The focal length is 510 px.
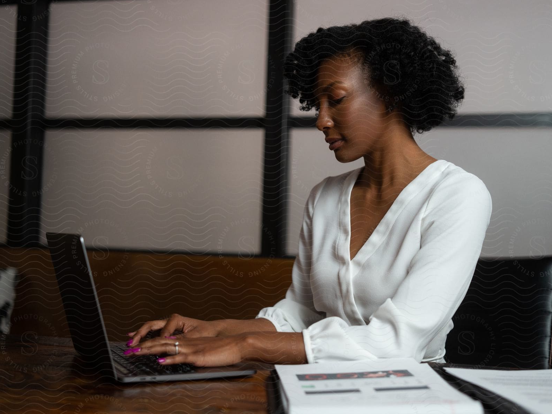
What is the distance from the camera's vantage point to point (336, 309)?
3.45 ft

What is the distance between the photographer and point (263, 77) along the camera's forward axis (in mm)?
1927

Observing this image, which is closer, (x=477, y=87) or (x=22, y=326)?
(x=477, y=87)

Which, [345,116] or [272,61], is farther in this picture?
[272,61]

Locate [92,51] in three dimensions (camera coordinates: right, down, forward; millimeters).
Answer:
(-740, -625, 2083)

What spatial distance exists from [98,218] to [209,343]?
131 cm

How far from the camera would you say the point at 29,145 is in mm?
2171

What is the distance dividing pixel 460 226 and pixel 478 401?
0.41m

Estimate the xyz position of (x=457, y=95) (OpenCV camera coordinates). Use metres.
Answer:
(0.41, -0.25, 1.14)

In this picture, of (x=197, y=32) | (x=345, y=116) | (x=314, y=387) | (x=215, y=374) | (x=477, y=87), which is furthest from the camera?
(x=197, y=32)

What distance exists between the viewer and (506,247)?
1623 millimetres

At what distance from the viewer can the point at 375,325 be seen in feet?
2.50

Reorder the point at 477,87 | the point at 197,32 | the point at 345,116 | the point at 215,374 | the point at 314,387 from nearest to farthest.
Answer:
the point at 314,387, the point at 215,374, the point at 345,116, the point at 477,87, the point at 197,32

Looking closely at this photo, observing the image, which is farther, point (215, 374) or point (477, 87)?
point (477, 87)

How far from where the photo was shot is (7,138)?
7.04ft

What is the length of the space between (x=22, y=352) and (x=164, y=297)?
1012 mm

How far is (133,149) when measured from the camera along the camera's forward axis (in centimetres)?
205

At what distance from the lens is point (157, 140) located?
80.4 inches

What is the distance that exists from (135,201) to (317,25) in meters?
0.92

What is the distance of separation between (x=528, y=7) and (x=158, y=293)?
1532mm

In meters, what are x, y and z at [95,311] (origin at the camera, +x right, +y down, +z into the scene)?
(-0.23, 0.13, 0.65)

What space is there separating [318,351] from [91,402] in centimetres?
31

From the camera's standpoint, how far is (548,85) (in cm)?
165
